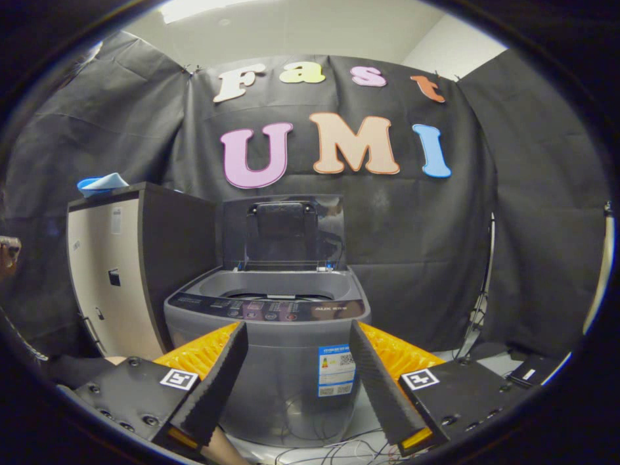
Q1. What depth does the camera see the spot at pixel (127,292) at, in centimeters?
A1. Roughly 33.1 cm from the viewpoint.

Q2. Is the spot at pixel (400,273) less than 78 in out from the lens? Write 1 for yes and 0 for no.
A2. 1

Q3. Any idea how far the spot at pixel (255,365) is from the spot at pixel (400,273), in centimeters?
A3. Straight line: 71.2 cm.

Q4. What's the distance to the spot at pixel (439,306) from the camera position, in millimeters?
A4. Maybe 823 mm.

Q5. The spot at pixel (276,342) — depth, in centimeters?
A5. It's roughly 28.3 cm from the lens.

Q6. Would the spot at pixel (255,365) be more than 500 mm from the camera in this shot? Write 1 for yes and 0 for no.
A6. 0

